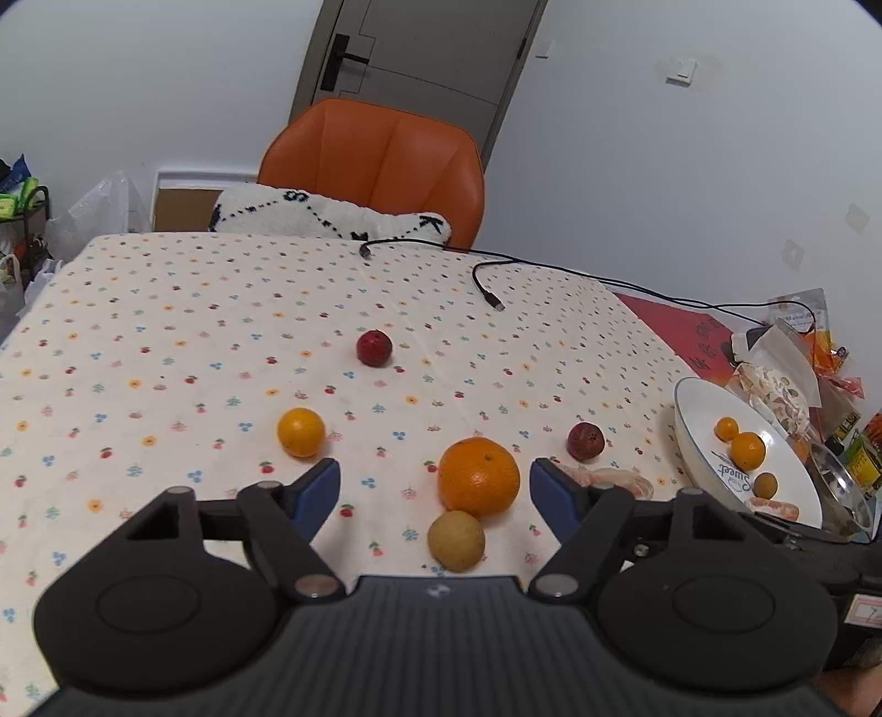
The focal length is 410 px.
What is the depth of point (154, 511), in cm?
7.5
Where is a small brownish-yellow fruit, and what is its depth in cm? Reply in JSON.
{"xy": [455, 536], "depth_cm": 17.0}
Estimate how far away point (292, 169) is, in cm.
73.7
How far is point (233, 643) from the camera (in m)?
0.043
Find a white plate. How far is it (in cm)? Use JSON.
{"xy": [699, 401], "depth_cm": 35.2}
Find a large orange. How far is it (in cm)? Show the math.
Pixel: (479, 476)
Endpoints: (438, 487), (517, 466)
Span in pixels = √((517 - 438)² + (487 - 466)²) = 82 px
Real span ≈ 4.0 cm
Distance = focal length × real span / span in pixels = 410 × 4.0 / 82 = 20.0 cm
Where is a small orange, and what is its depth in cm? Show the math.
Pixel: (301, 427)
Endpoints: (279, 420), (321, 444)
Span in pixels = √((321 - 279)² + (444 - 420)²) = 48 px
Real span ≈ 2.4 cm
Distance = focal length × real span / span in pixels = 410 × 2.4 / 48 = 20.5 cm
